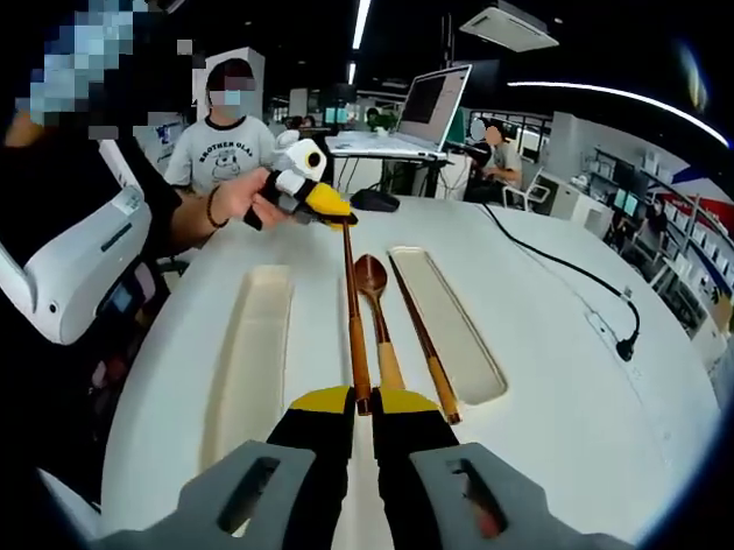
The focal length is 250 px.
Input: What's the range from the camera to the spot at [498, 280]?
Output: 32.1 cm.
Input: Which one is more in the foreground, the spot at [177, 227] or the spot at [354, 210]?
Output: The spot at [177, 227].
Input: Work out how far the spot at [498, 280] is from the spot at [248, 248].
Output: 36.8 cm.
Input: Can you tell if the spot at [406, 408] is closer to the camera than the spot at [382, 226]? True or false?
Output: True.
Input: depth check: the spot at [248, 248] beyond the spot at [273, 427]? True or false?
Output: True.
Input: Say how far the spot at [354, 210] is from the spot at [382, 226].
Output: 9.1 cm.
